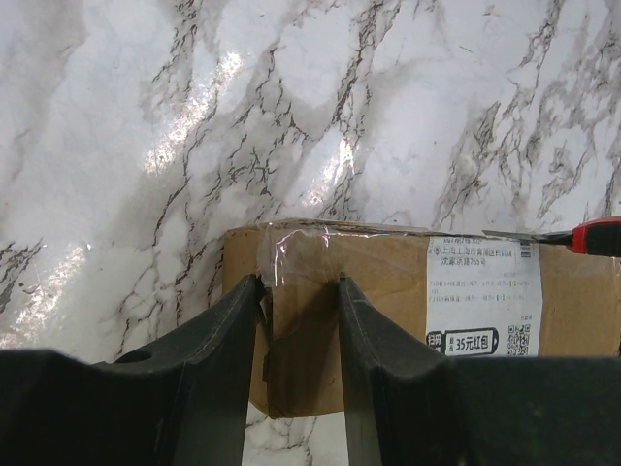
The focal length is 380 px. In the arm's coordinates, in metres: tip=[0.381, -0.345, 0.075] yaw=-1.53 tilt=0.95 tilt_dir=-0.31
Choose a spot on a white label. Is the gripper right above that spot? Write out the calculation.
White label: at (483, 282)
Where the gripper would land: (296, 285)
Gap right in the picture ≈ 0.091 m
Gap up in the picture ≈ -0.003 m
Picture right, in the arm's axes = (cos(yaw), sin(yaw)) = (cos(-1.53), sin(-1.53)) = (0.041, -0.999)
Picture up, in the arm's axes = (-sin(yaw), cos(yaw)) = (0.999, 0.041)
Move = gap right × picture right + gap up × picture up = 0.091 × (0.041, -0.999) + (-0.003) × (0.999, 0.041) = (0.001, -0.091) m
Target = tip + move = (0.381, -0.345) + (0.001, -0.091) = (0.382, -0.436) m
Length of the move = √(0.001² + (-0.091)²) = 0.091 m
Lined up (within 0.02 m)? 0.091 ≥ 0.02, so no
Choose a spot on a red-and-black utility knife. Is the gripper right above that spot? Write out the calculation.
Red-and-black utility knife: at (598, 237)
Where the gripper would land: (296, 285)
Gap right in the picture ≈ 0.127 m
Gap up in the picture ≈ 0.019 m
Picture right, in the arm's axes = (cos(yaw), sin(yaw)) = (cos(-1.53), sin(-1.53)) = (0.041, -0.999)
Picture up, in the arm's axes = (-sin(yaw), cos(yaw)) = (0.999, 0.041)
Move = gap right × picture right + gap up × picture up = 0.127 × (0.041, -0.999) + 0.019 × (0.999, 0.041) = (0.024, -0.126) m
Target = tip + move = (0.381, -0.345) + (0.024, -0.126) = (0.405, -0.471) m
Length of the move = √(0.024² + (-0.126)²) = 0.128 m
Lined up (within 0.02 m)? 0.128 ≥ 0.02, so no
